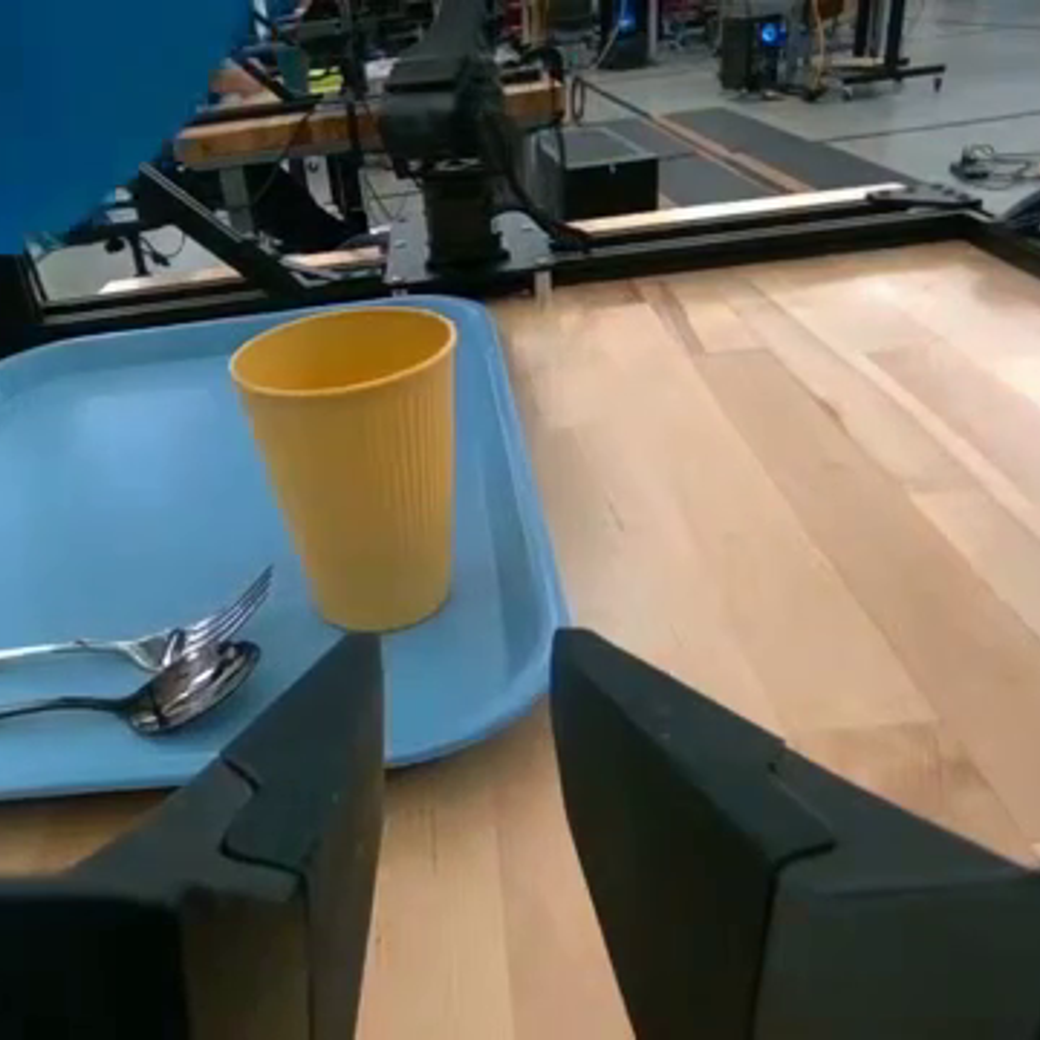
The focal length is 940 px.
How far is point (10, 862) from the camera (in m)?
0.288
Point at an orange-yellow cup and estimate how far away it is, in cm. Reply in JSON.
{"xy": [365, 538], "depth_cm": 33.7}
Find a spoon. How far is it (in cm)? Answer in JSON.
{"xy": [192, 689], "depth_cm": 32.1}
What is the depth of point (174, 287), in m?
0.789
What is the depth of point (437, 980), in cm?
23.5
